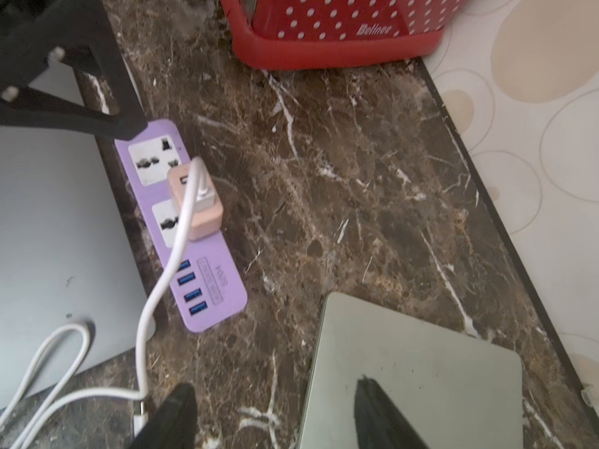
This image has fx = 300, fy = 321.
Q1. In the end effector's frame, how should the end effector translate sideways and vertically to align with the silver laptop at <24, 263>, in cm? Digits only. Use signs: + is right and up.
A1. [-17.7, -3.0]

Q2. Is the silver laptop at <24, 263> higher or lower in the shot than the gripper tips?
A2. higher

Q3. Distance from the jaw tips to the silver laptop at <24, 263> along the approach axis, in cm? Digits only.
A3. 11.5

